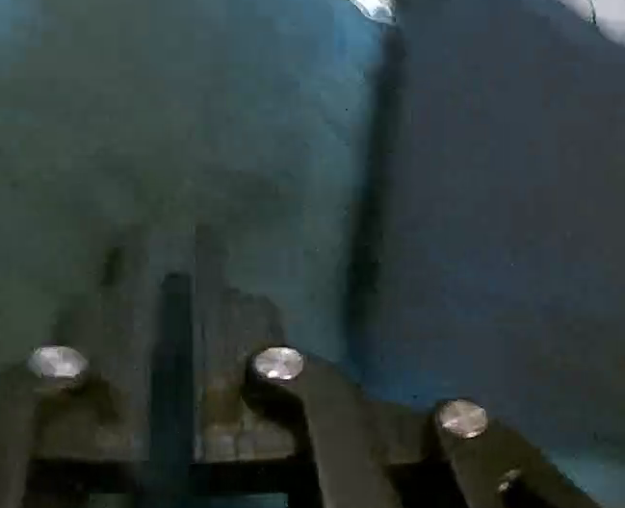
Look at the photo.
<question>Give me the depth of the surface at (125, 106). [mm]</question>
<answer>roughly 130 mm</answer>
<question>is the surface at (222, 223) further away than 300 mm from cam</question>
<answer>no</answer>
<question>Please tell me the depth of the surface at (152, 28) as seen from the camera. [mm]</question>
<answer>roughly 143 mm</answer>
